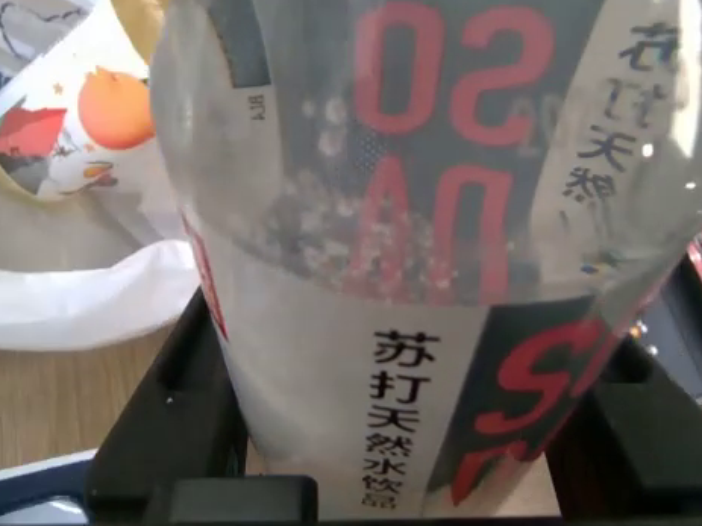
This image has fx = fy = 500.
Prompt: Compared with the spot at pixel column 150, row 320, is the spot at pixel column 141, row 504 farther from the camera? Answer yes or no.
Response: no

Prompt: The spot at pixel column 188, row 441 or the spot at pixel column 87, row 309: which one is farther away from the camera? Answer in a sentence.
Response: The spot at pixel column 87, row 309 lies farther out.

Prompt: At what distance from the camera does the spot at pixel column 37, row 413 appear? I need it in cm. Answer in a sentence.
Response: The camera is 24 cm from the spot at pixel column 37, row 413.

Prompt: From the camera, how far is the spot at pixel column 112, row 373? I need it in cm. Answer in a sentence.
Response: I'd estimate 29 cm.

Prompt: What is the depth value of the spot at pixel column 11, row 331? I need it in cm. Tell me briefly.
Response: Looks like 18 cm.

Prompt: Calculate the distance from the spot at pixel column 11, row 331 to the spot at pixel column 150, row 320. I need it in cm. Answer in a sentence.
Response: That's roughly 6 cm.

